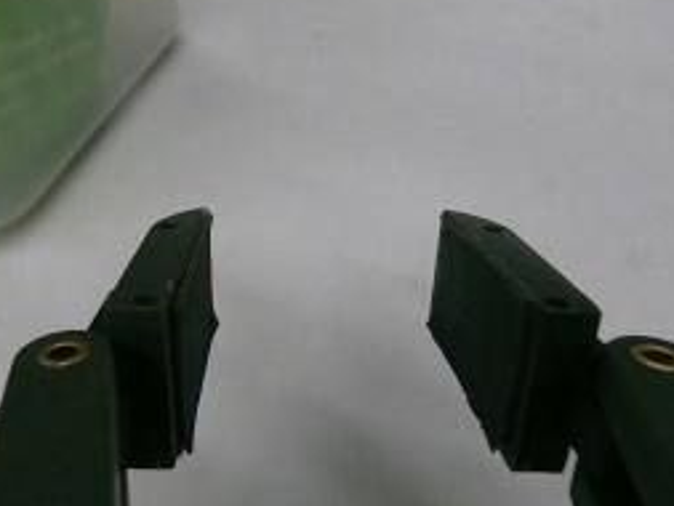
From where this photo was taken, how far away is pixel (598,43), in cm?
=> 21.8 cm.
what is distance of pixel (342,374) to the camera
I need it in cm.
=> 14.0 cm.
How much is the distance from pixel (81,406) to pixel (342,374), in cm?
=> 8.7 cm.
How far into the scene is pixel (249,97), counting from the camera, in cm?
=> 20.3 cm.
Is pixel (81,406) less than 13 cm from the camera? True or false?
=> True.
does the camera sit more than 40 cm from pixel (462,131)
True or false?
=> False.
